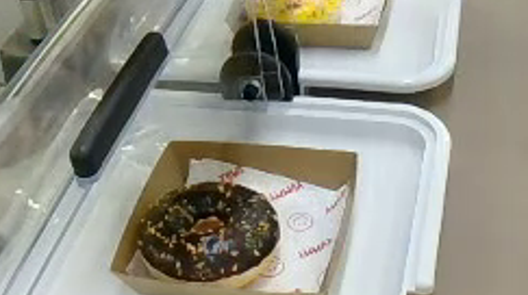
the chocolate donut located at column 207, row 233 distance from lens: 20.1 in
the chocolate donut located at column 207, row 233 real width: 3.6 in
